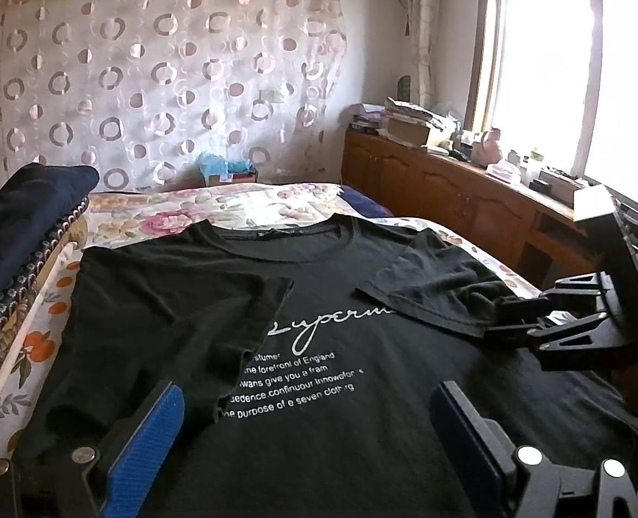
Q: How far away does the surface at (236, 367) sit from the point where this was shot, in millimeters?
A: 207 millimeters.
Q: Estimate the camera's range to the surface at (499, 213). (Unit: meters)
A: 1.379 meters.
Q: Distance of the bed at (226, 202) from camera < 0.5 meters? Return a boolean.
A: False
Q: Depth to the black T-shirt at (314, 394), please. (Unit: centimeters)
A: 20.2 centimeters.
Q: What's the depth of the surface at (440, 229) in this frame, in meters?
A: 0.539 meters.
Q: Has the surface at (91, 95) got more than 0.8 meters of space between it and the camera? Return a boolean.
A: True
